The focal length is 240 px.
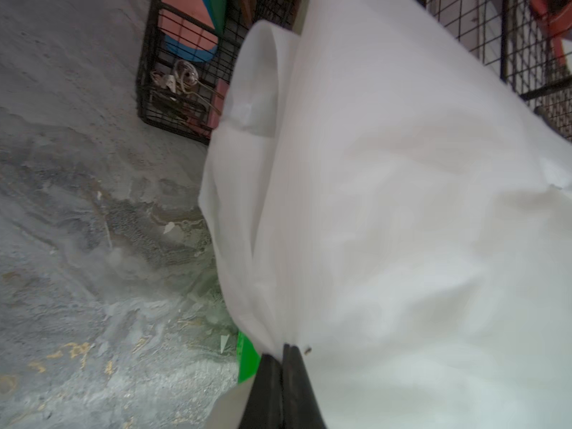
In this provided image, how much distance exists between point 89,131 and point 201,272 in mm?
154

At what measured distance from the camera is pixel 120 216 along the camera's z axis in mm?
213

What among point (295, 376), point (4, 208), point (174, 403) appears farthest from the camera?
point (174, 403)

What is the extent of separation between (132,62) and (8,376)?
0.258 metres

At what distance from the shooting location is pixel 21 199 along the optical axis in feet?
0.589

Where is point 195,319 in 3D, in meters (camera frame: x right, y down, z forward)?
(-0.094, 0.102, 0.246)

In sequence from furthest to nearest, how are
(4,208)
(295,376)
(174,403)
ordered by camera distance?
(174,403) > (4,208) > (295,376)

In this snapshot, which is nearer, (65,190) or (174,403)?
(65,190)

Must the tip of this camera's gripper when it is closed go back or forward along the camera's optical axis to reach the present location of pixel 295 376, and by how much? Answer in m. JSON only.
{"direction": "back", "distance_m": 0.022}

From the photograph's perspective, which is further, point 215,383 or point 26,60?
point 215,383

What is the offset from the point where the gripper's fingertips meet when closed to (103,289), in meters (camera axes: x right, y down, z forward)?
(-0.158, 0.010, 0.112)

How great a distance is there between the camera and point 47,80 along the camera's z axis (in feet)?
0.617

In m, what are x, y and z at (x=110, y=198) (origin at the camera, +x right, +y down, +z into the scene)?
(-0.155, -0.013, 0.210)

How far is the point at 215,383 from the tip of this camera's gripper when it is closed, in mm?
214

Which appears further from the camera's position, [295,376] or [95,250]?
[95,250]

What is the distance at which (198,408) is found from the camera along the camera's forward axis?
0.246 m

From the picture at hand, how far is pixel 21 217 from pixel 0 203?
0.015 meters

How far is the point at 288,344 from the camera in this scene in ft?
0.287

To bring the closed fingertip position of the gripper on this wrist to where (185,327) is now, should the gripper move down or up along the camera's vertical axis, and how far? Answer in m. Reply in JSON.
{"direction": "down", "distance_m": 0.056}

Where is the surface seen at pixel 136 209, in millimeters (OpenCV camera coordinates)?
(-139, -4, 220)

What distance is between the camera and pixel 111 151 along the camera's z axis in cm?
21.0

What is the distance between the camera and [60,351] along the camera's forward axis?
0.625ft

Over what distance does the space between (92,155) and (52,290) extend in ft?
0.354

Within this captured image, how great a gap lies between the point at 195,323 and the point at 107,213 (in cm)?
12.9

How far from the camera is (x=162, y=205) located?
232 millimetres

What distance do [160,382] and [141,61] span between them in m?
0.278

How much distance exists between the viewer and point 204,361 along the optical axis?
0.251 m
